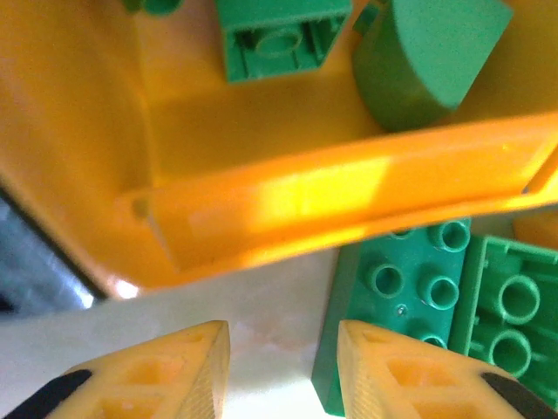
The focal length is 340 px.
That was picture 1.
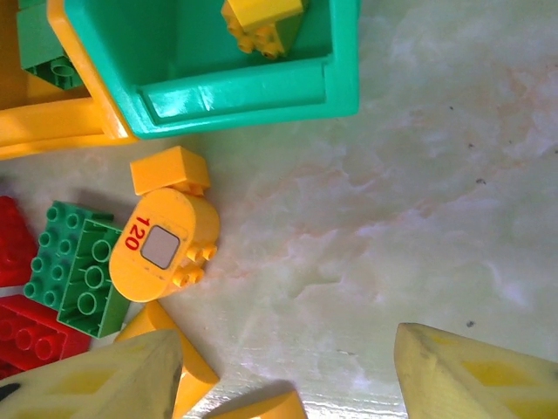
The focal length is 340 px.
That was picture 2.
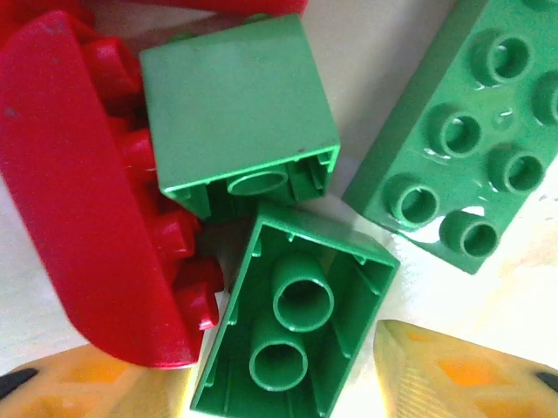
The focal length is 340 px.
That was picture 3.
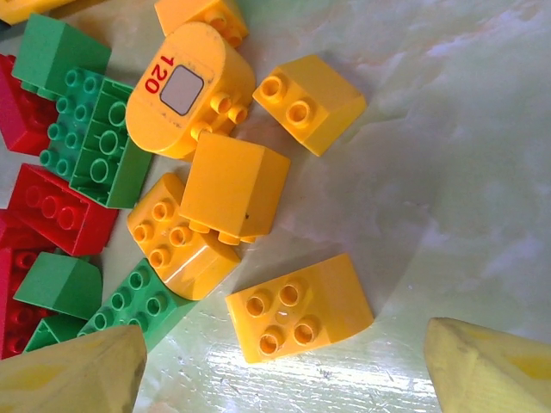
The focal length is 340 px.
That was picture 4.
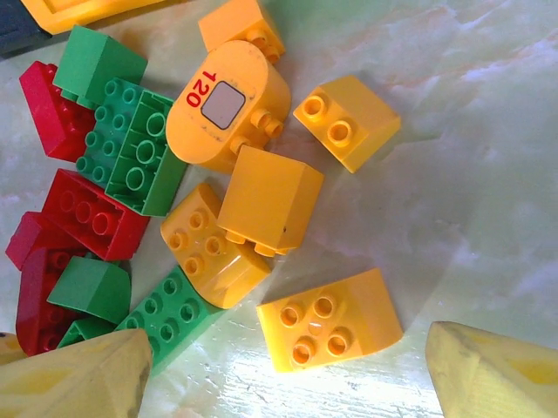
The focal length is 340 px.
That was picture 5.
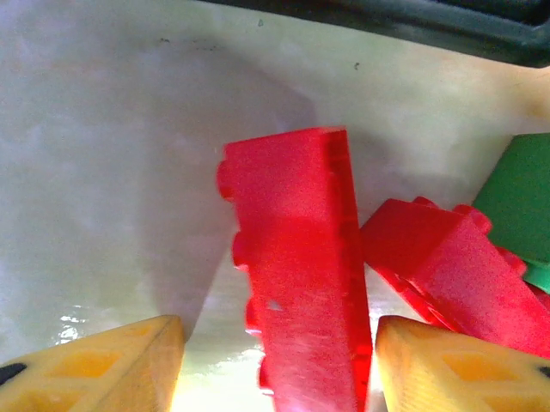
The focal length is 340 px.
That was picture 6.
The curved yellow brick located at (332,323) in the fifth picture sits 14 centimeters from the camera.
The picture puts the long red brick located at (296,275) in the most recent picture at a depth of 7 centimeters.
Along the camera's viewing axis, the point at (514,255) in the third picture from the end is 13 centimeters out.
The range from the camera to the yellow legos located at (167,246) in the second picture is 18 centimeters.
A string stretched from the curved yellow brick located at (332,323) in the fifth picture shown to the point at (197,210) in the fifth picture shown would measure 8 centimeters.
